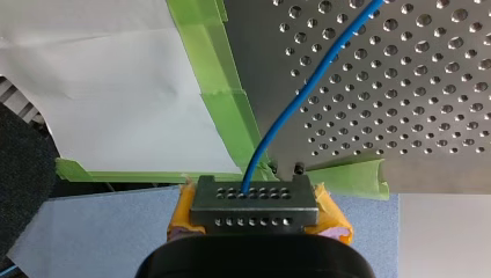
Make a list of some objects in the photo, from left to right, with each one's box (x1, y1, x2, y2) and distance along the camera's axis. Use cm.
white paper sheet: [0, 0, 240, 173]; 34.7 cm
dark gray fabric: [0, 103, 56, 259]; 44.5 cm
green tape: [56, 159, 94, 182]; 50.7 cm
green tape: [89, 171, 242, 184]; 50.3 cm
green tape: [168, 0, 242, 94]; 27.1 cm
green tape: [201, 93, 261, 170]; 35.0 cm
green tape: [307, 160, 389, 200]; 35.2 cm

